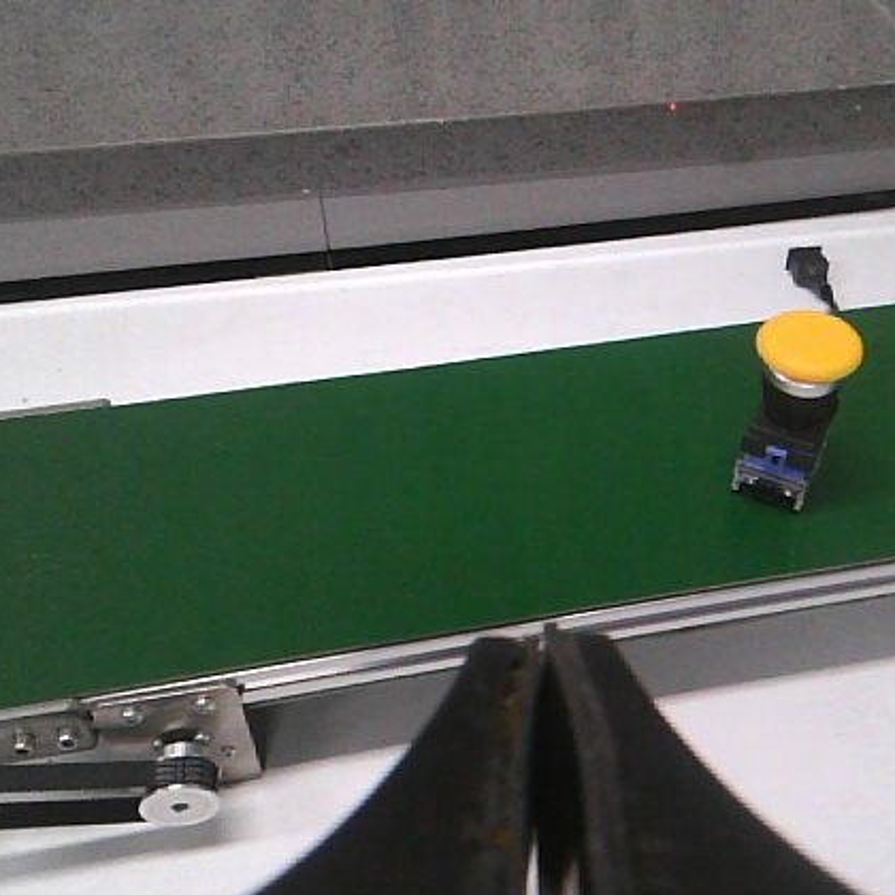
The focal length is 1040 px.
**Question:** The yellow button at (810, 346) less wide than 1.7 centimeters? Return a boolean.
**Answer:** false

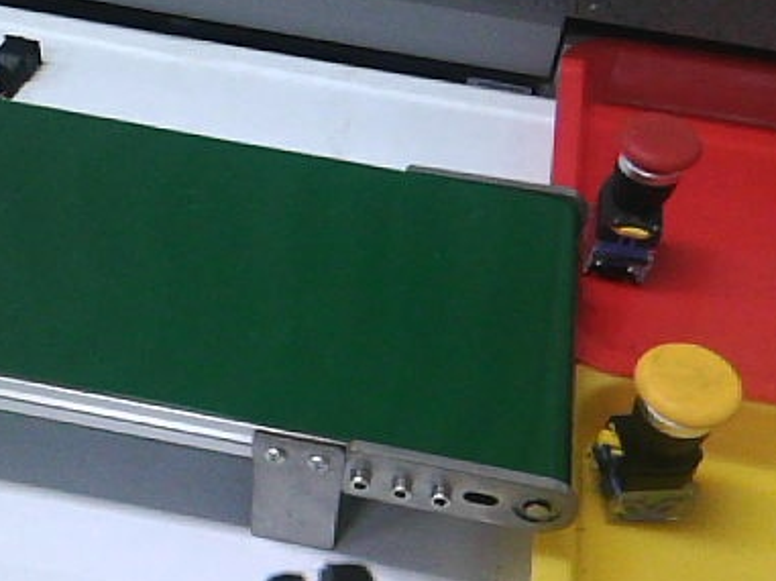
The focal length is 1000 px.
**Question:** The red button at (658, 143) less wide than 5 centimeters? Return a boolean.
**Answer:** true

